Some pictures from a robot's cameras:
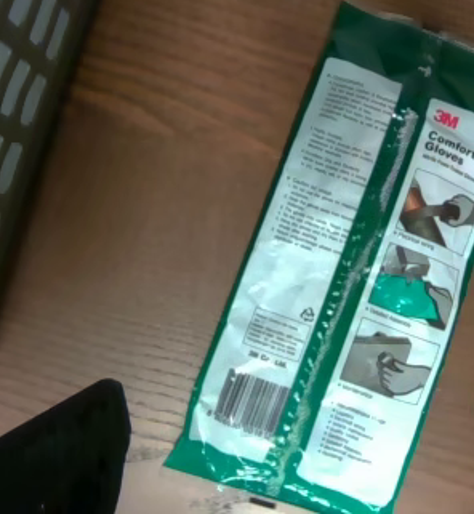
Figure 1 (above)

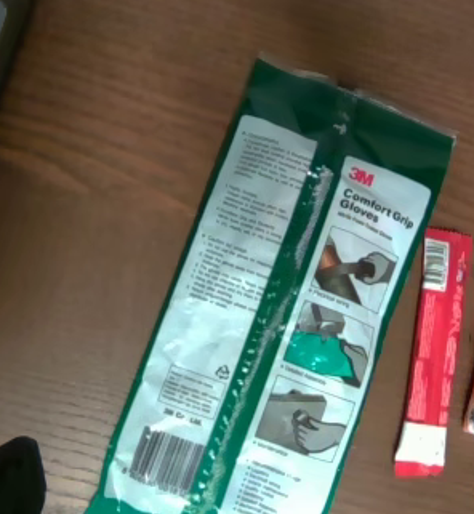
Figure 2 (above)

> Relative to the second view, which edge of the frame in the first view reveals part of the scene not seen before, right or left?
left
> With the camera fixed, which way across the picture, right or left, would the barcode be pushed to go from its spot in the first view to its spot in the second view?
left
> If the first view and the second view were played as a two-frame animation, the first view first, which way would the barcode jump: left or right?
left
